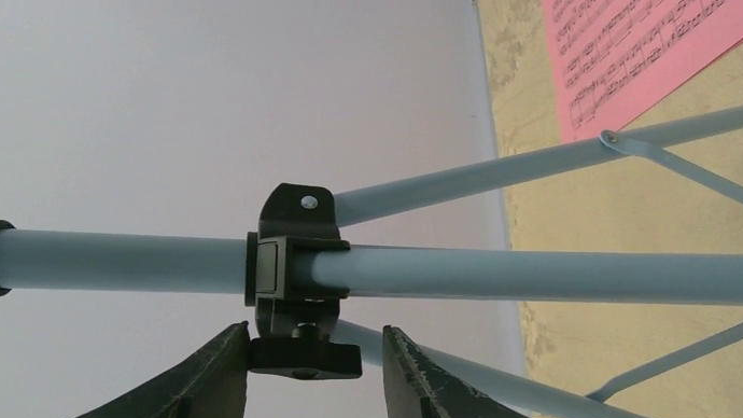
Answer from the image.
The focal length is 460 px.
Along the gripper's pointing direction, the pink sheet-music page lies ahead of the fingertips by thirteen inches.
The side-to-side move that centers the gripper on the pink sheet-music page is ten inches to the right.
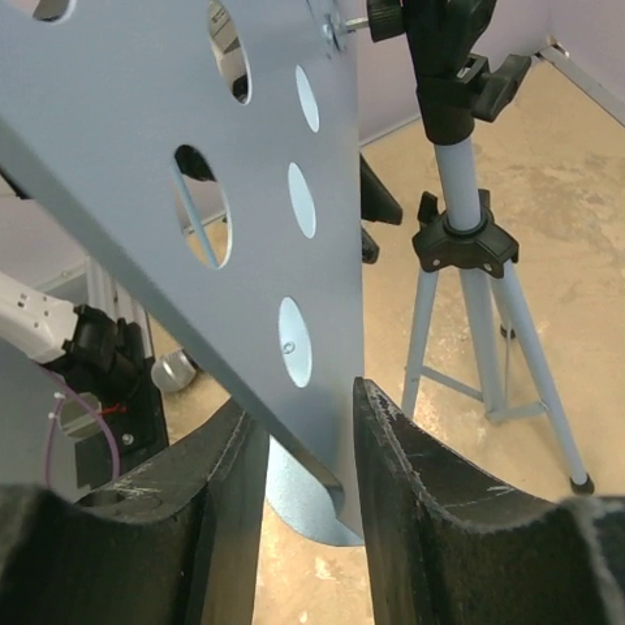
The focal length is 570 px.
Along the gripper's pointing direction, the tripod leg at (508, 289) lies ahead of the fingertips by seven inches.
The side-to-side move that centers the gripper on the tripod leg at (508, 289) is five inches to the right.
